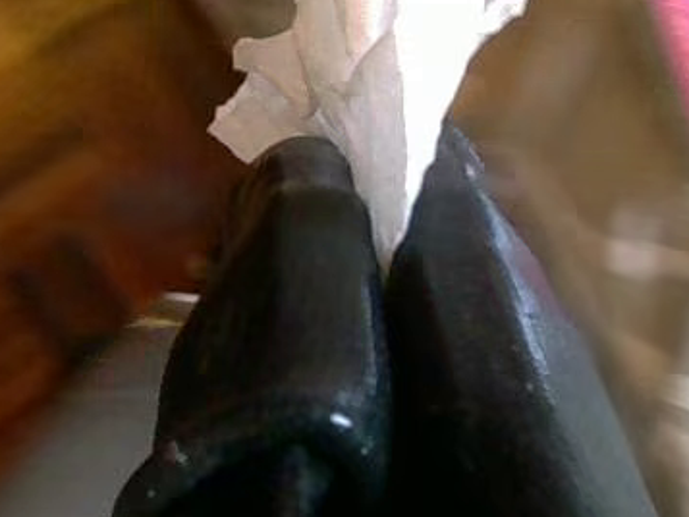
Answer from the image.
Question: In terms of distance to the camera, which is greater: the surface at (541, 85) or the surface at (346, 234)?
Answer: the surface at (541, 85)

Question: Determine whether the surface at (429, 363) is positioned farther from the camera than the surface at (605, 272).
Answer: no

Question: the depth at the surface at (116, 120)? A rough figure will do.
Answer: 0.83 meters

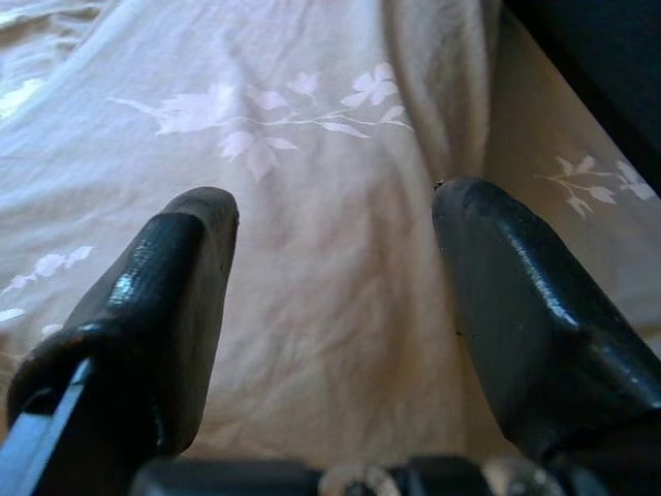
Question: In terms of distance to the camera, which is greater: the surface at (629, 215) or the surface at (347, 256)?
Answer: the surface at (629, 215)

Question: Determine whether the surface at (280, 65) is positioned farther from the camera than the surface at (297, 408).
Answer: yes

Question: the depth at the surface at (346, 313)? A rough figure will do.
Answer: 0.20 meters

